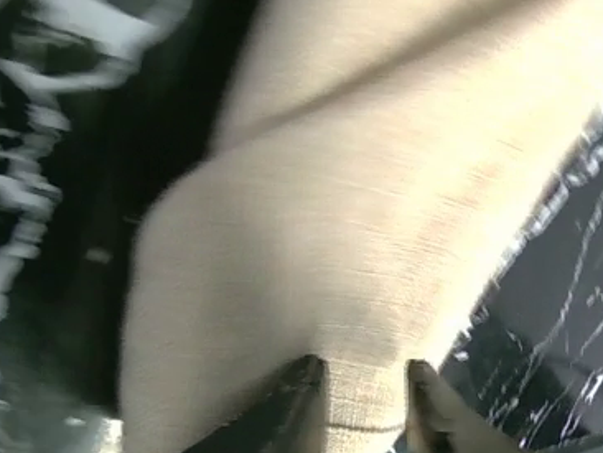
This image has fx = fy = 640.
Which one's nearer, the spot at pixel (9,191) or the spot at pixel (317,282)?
The closer one is the spot at pixel (9,191).
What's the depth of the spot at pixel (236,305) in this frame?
12.6 cm or so.
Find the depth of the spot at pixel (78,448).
It's 13.7 cm away.
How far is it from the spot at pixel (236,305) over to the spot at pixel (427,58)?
Looks like 5.8 cm.
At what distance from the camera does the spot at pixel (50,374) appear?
Approximately 12.5 cm.
